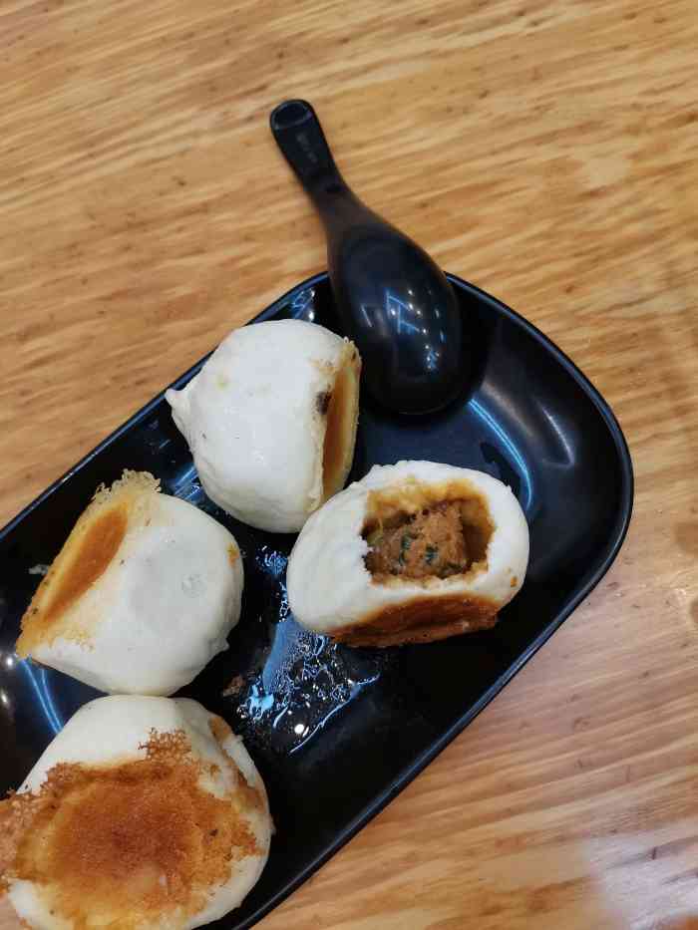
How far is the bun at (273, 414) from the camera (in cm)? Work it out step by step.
Opposite edges: (267, 320), (268, 532)
Actual size: about 6.8 cm
Size in pixels = sqrt((268 - 267)^2 + (532 - 320)^2) = 212 px
Focal length: about 700 px
Depth = focal length * actual size / size in pixels = 700 * 6.8 / 212 = 22.5 cm
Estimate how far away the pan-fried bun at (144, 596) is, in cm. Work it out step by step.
Opposite edges: (196, 507), (86, 685)
Actual size: about 6.5 cm
Size in pixels = sqrt((196 - 86)^2 + (685 - 507)^2) = 209 px
Depth = focal length * actual size / size in pixels = 700 * 6.5 / 209 = 21.8 cm
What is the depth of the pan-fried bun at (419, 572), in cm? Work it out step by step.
Opposite edges: (288, 559), (529, 559)
Actual size: about 7.1 cm
Size in pixels = 529 - 288 = 241 px
Depth = focal length * actual size / size in pixels = 700 * 7.1 / 241 = 20.6 cm
